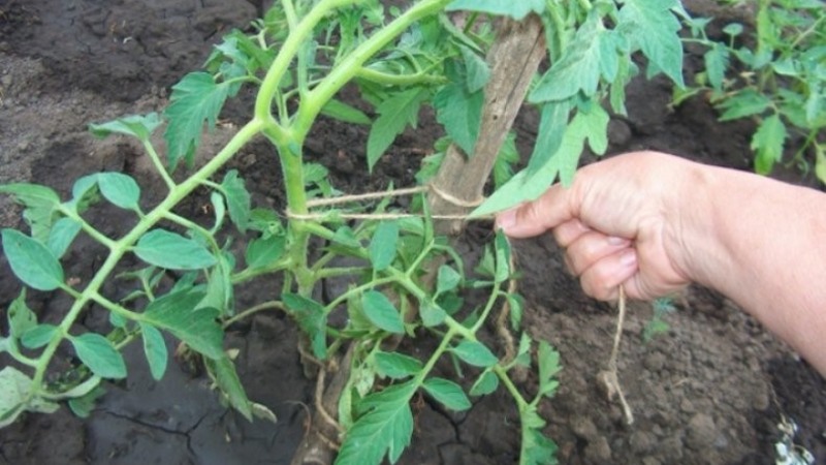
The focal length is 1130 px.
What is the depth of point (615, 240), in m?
0.848
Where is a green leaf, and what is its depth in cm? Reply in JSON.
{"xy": [553, 164], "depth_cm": 65.1}
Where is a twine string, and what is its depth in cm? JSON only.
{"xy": [386, 195], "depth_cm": 75.2}
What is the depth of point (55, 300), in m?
0.936
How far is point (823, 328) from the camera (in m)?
0.719
